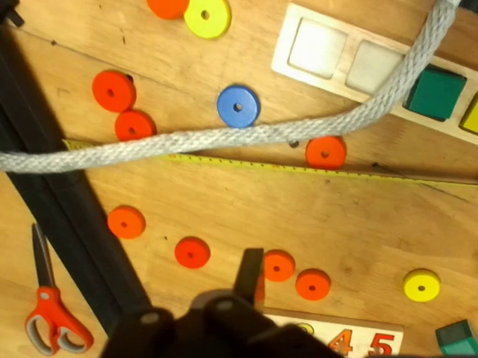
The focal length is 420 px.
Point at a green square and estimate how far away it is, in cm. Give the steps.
Position in the image: (435, 92)
Endpoints: (425, 116), (445, 70)
Apparent size = √((445 - 425)² + (116 - 70)²) = 50 px
Real size ≈ 3.7 cm
Distance = focal length × real size / apparent size = 420 × 3.7 / 50 = 31.1 cm
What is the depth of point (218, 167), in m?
0.405
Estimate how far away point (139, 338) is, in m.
0.099
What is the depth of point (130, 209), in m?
0.434
